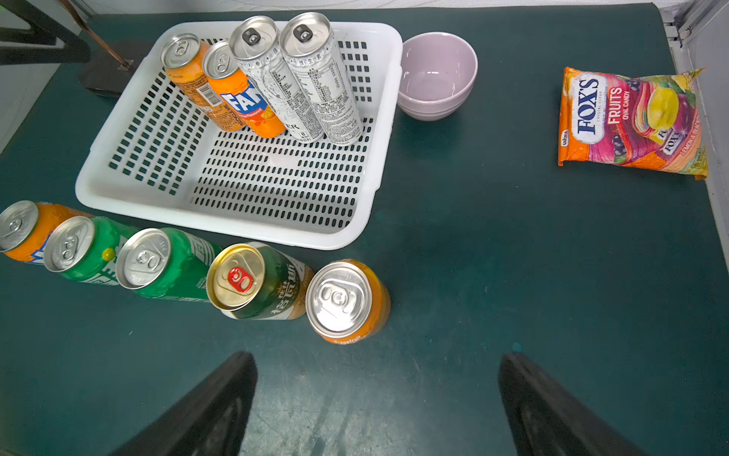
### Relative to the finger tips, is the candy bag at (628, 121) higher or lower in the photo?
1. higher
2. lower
1. higher

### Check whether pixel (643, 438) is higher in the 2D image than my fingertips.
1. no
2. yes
1. no

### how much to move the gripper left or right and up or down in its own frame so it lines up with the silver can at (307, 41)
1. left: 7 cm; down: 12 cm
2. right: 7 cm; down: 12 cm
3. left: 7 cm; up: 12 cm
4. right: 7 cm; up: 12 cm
3. left: 7 cm; up: 12 cm

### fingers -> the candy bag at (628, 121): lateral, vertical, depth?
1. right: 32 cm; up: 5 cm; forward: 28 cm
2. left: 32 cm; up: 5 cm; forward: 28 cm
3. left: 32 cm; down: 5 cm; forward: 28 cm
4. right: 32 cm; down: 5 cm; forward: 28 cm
1. right: 32 cm; up: 5 cm; forward: 28 cm

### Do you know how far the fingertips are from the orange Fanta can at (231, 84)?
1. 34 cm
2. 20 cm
1. 34 cm

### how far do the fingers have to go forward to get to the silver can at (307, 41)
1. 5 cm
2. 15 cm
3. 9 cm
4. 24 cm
4. 24 cm

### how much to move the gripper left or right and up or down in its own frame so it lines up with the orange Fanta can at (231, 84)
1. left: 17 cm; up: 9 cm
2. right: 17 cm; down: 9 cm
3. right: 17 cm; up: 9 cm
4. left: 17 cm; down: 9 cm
1. left: 17 cm; up: 9 cm

